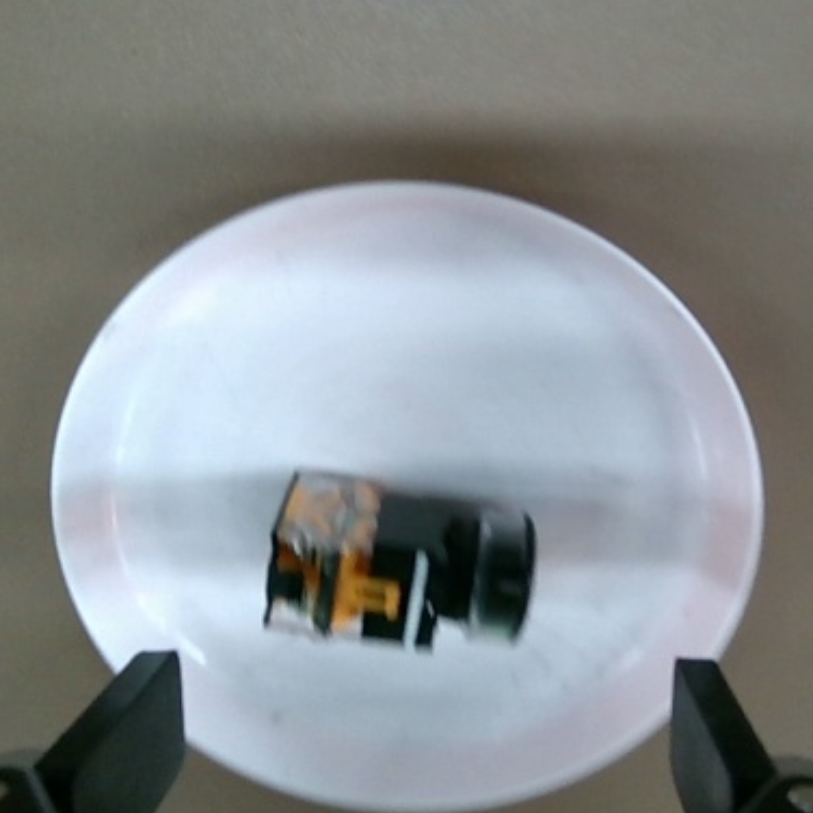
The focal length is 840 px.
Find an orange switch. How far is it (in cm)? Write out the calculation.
Pixel: (396, 558)
Opposite edges: (269, 548), (533, 584)
Size in pixels = sqrt((533 - 269)^2 + (584 - 548)^2) = 266 px
Physical size ≈ 6.6 cm
Depth = focal length * physical size / size in pixels = 840 * 6.6 / 266 = 20.8 cm
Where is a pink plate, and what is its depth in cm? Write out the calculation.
Pixel: (420, 282)
Opposite edges: (50, 498), (762, 498)
Size in pixels = 762 - 50 = 712 px
Physical size ≈ 18.3 cm
Depth = focal length * physical size / size in pixels = 840 * 18.3 / 712 = 21.6 cm
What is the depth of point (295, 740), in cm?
25.4
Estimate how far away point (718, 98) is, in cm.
20.4
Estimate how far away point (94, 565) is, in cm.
22.6
